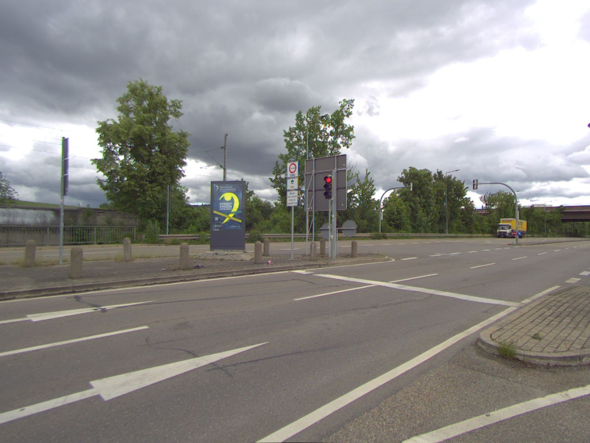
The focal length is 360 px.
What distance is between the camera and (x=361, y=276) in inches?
398

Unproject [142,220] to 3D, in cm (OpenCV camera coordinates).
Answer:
(-1002, -8, 2390)

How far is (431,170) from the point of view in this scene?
207ft

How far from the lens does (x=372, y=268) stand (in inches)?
478

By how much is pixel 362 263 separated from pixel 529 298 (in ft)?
22.6

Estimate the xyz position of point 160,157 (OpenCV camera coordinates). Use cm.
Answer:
(-886, -404, 2396)

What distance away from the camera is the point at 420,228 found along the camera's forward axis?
55020 mm

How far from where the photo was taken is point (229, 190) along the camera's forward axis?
14.3 metres

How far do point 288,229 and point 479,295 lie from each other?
27.1m

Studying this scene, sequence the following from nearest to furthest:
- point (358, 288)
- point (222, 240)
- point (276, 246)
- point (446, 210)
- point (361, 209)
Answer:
1. point (358, 288)
2. point (222, 240)
3. point (276, 246)
4. point (361, 209)
5. point (446, 210)

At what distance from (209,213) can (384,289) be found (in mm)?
8382

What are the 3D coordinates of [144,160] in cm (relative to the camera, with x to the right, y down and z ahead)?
(-1006, -395, 2430)

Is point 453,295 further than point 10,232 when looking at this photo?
No

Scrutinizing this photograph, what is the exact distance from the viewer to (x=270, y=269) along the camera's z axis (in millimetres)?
11383

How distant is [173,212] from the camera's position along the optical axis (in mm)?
25308

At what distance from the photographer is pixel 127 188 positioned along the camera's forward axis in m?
24.3

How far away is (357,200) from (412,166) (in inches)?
523

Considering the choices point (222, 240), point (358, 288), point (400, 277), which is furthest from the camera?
point (222, 240)

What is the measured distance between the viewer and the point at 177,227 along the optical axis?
26.3m

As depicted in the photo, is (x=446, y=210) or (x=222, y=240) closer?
(x=222, y=240)

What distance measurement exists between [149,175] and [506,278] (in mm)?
21142

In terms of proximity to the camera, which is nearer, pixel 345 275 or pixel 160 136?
pixel 345 275

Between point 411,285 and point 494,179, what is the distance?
34.7m
